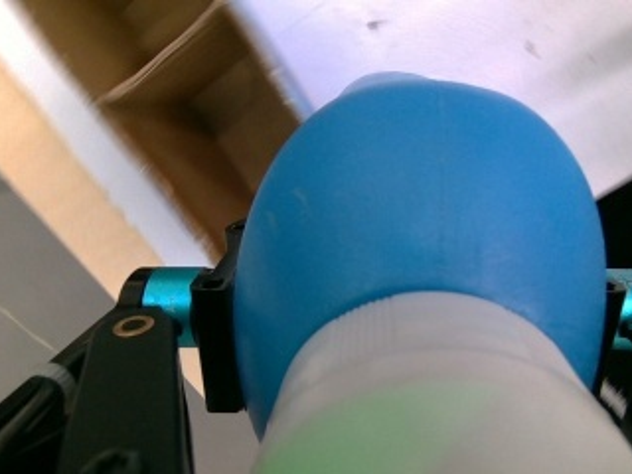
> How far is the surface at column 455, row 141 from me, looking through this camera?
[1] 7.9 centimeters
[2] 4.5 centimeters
[1]
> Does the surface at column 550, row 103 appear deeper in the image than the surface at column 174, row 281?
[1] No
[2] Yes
[2]
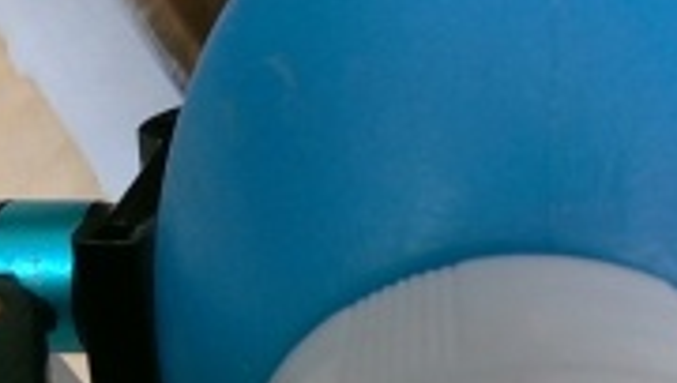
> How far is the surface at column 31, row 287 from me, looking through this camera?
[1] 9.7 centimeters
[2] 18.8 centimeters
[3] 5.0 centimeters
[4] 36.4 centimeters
[1]
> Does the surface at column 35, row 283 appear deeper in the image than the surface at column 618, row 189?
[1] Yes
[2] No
[1]
